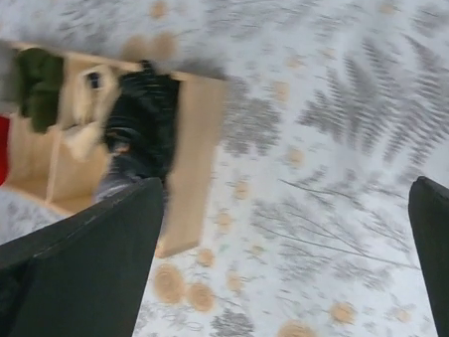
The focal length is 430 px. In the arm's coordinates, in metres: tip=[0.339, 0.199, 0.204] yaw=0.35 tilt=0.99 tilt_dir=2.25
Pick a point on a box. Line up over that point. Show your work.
Box: at (198, 153)
Spot straight below the gripper: (404, 164)
Offset right in the picture ~ -0.171 m
Offset up in the picture ~ 0.009 m
Picture right, in the arm's axes = (cos(yaw), sin(yaw)) = (cos(0.35), sin(0.35)) = (0.939, 0.343)
Picture up, in the arm's axes = (-sin(yaw), cos(yaw)) = (-0.343, 0.939)
Move = offset right * picture right + offset up * picture up = -0.171 * (0.939, 0.343) + 0.009 * (-0.343, 0.939) = (-0.164, -0.050) m
Goal = tip + move = (0.339, 0.199) + (-0.164, -0.050) = (0.175, 0.149) m
Distance to move = sqrt((-0.164)**2 + (-0.050)**2) = 0.171 m
Lined up already (within 0.02 m)? 0.171 >= 0.02, so no
